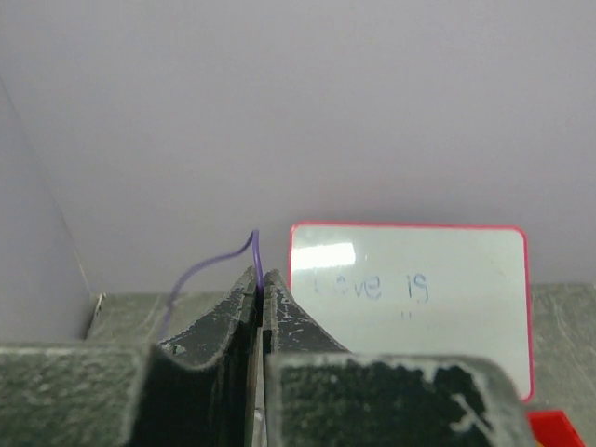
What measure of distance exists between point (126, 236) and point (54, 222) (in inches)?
4.89

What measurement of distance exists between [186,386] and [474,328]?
748 millimetres

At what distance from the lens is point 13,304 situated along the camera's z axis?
0.55 m

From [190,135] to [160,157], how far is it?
0.07 m

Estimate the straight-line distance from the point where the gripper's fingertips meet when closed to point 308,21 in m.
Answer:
0.49

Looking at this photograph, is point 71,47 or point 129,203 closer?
point 71,47

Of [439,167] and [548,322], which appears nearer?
[439,167]

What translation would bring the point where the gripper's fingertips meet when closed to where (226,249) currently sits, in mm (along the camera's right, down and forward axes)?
(-130, 33, 648)

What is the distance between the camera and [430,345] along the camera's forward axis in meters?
0.70

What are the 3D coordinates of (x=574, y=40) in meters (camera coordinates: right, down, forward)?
(0.390, -0.259, 0.582)

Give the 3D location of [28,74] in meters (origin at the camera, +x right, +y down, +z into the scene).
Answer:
(-0.382, -0.210, 0.549)

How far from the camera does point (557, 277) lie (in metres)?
0.94

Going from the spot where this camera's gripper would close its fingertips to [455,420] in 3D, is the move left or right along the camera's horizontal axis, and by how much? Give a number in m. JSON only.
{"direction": "right", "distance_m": 0.025}

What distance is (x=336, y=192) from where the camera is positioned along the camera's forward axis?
0.73 meters

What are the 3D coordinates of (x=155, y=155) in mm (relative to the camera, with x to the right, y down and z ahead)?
(-233, -112, 650)

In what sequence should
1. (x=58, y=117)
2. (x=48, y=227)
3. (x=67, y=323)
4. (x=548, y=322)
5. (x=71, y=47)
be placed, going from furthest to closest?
(x=548, y=322) → (x=67, y=323) → (x=48, y=227) → (x=58, y=117) → (x=71, y=47)

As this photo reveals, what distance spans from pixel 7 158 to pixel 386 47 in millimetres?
559

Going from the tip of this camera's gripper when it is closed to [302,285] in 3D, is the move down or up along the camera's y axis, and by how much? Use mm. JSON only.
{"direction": "down", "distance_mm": 91}

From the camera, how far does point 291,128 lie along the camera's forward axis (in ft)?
2.10

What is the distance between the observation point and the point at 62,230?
0.72 metres

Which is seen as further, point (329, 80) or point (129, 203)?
point (129, 203)

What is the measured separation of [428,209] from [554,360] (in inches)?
15.23

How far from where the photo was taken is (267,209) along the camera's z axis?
74.0 cm

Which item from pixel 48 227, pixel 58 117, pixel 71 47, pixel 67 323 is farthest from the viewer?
pixel 67 323

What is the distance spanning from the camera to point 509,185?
2.455 ft

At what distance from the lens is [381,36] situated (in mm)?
558

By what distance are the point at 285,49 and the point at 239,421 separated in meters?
0.56
